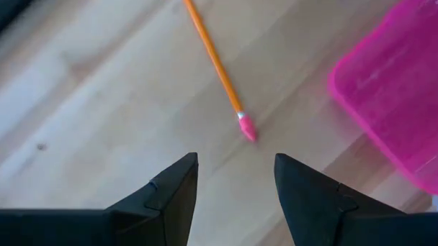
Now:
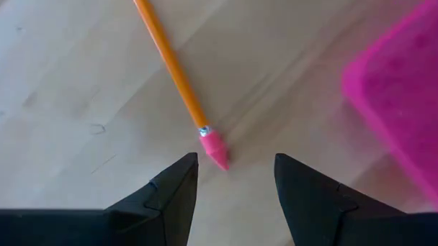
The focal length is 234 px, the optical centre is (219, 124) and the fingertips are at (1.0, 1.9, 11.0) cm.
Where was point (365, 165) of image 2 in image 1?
[348, 144]
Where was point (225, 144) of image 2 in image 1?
[254, 125]
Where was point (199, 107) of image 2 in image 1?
[238, 98]
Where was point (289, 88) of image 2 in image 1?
[295, 90]
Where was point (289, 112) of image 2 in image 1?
[295, 105]
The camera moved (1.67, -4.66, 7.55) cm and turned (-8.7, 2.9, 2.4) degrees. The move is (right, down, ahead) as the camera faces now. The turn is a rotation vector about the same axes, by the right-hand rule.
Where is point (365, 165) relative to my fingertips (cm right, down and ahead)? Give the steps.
Match in image 1: (348, 144)
Lens distortion: small
Without the rotation = (348, 144) rotated by (8.7, -2.9, -2.4) degrees = (333, 103)
Disparity in y = 103 - 165 = -62 px
Pixels from centre = 103 - 124 = -21 px
Depth = (focal length * move down - pixels from centre * move ahead) / disparity = (234 * (-4.66) - (-21) * 7.55) / (-62) = (-1090.44 - (-158.55)) / (-62) = -931.89 / (-62) = 15.0 cm
Right of the camera: about 9.5 cm
Down from the camera: about 2.7 cm
From the fingertips = (right, down, depth) - fingertips = (9.5, 2.7, 15.0) - (1.0, 1.9, 11.0) = (8.5, 0.8, 4.0) cm
Would closing now pinch that exact spot? no
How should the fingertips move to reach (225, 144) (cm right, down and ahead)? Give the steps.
Match in image 1: (254, 125)
Lens distortion: small
Without the rotation = (254, 125) rotated by (8.7, -2.9, -2.4) degrees = (242, 88)
Disparity in y = 88 - 144 = -56 px
Pixels from centre = 88 - 124 = -36 px
Depth = (focal length * move down - pixels from centre * move ahead) / disparity = (234 * (-4.66) - (-36) * 7.55) / (-56) = (-1090.44 - (-271.8)) / (-56) = -818.64 / (-56) = 14.6 cm
Right of the camera = (x - centre x) * depth / focal length = (225 - 219) * 14.6 / 234 = 0.4 cm
Down from the camera = (y - centre y) * depth / focal length = (144 - 124) * 14.6 / 234 = 1.2 cm
From the fingertips = (right, down, depth) - fingertips = (0.4, 1.2, 14.6) - (1.0, 1.9, 11.0) = (-0.6, -0.7, 3.6) cm
Would closing now pinch that exact spot? no
